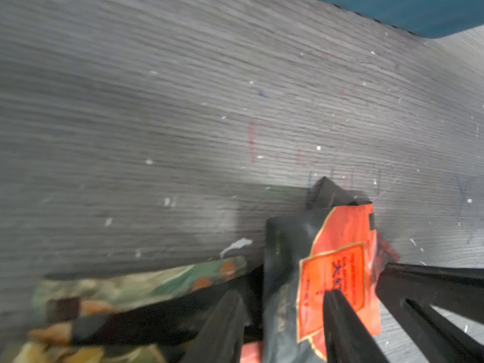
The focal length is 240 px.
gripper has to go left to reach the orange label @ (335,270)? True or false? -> false
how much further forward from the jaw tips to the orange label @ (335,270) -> 21 mm
